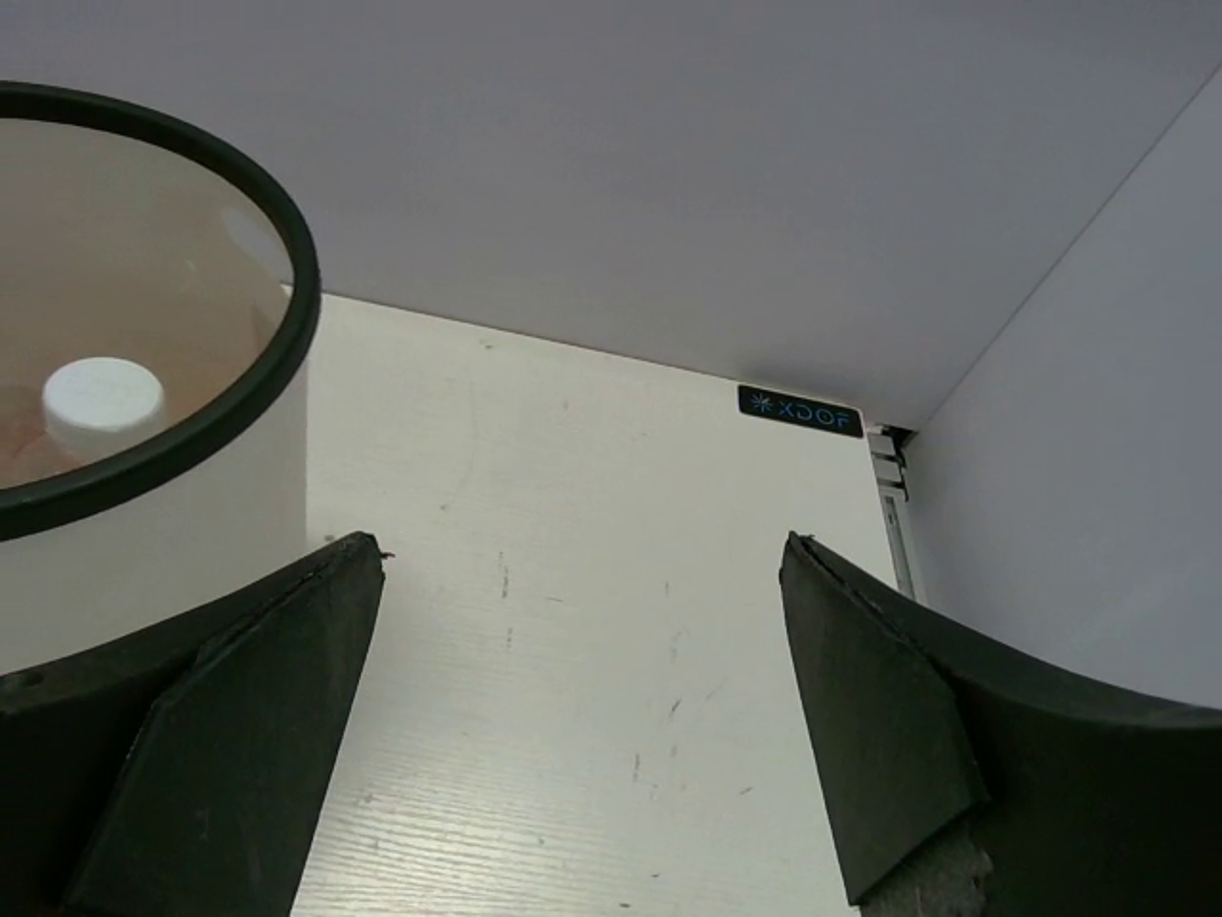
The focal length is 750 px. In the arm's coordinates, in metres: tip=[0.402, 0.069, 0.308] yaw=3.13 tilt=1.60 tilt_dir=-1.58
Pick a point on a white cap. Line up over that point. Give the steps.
White cap: pixel (104, 402)
Spot straight below the gripper: (476, 883)
Offset right in the image ~ -0.136 m
Offset up in the image ~ 0.073 m
Image right, in the arm's axes = (cos(yaw), sin(yaw)) = (cos(3.13), sin(3.13)) = (-1.000, 0.012)
Image up, in the arm's axes = (-sin(yaw), cos(yaw)) = (-0.012, -1.000)
Move = offset right * image right + offset up * image up = -0.136 * (-1.000, 0.012) + 0.073 * (-0.012, -1.000) = (0.135, -0.075) m
Target = tip + move = (0.402, 0.069) + (0.135, -0.075) = (0.537, -0.006) m
Distance to move = sqrt(0.135**2 + (-0.075)**2) = 0.154 m
Lined up before the move (within 0.02 m)? 0.154 >= 0.02, so no
